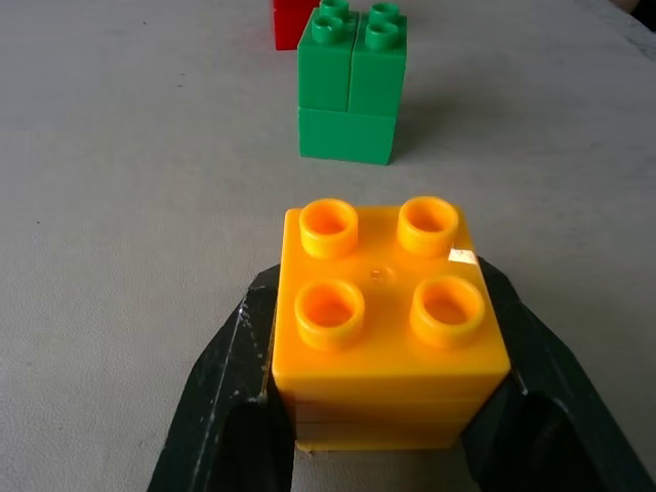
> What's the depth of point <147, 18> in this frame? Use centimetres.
21.5 centimetres
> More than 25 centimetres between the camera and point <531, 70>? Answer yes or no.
No
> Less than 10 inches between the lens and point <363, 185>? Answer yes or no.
Yes
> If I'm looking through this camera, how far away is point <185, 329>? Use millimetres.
96 millimetres
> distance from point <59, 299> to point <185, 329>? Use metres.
0.036 metres
